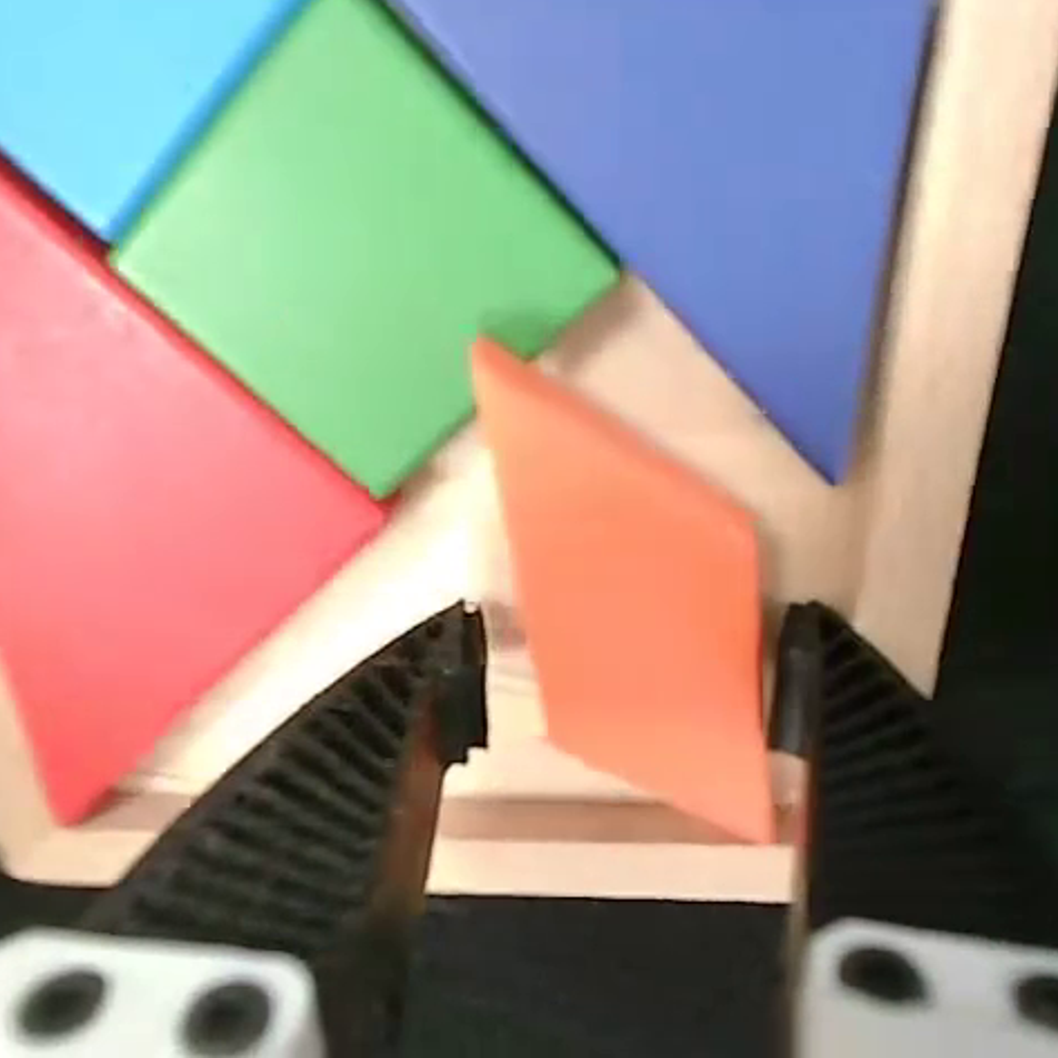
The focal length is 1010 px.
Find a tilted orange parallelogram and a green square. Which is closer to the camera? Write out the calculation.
Tilted orange parallelogram: at (629, 622), depth ≈ 12.1 cm
Green square: at (350, 262), depth ≈ 10.0 cm
Compare the depths: 10.0 < 12.1
Closer: green square
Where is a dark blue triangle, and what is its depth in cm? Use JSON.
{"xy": [741, 142], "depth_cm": 9.4}
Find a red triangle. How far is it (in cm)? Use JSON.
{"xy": [117, 455], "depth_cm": 11.2}
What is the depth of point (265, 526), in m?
0.12
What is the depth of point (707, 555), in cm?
11.5
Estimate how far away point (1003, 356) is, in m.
0.11
